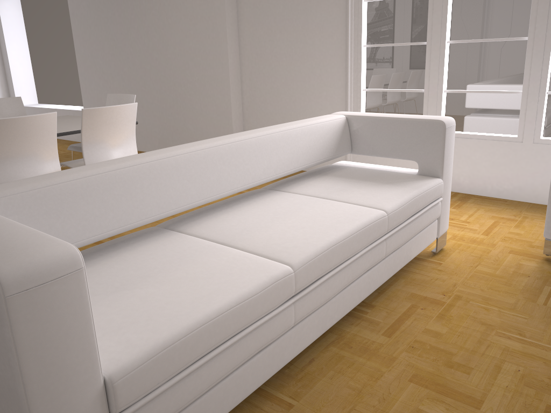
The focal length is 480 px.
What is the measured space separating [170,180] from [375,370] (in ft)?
3.78

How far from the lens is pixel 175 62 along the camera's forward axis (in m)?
5.94

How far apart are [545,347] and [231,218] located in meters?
1.48

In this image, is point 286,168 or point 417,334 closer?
point 417,334

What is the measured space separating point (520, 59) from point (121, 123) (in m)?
3.18

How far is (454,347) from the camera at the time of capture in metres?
2.06

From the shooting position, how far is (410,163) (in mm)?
4511

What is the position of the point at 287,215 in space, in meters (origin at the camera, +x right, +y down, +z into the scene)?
(0.05, 0.09, 2.20)

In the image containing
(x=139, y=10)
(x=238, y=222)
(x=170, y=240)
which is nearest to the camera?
(x=170, y=240)

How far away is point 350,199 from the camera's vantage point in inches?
95.6

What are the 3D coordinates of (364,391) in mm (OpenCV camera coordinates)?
(339, 742, 1818)

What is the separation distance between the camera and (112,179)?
1.81 metres

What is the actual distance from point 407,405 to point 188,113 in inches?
193

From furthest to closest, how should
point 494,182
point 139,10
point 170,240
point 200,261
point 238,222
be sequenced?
point 139,10
point 494,182
point 238,222
point 170,240
point 200,261

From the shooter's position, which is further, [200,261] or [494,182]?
[494,182]

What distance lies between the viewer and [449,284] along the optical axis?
262cm

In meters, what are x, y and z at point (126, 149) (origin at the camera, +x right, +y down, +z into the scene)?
(-1.19, -0.37, 3.82)

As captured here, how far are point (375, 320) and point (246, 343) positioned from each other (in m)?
0.94

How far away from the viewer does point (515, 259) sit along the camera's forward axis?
290cm

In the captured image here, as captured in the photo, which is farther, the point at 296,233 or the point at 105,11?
the point at 105,11

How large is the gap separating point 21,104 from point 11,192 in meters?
4.01

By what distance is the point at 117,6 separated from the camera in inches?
251

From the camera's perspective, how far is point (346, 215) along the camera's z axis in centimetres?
218
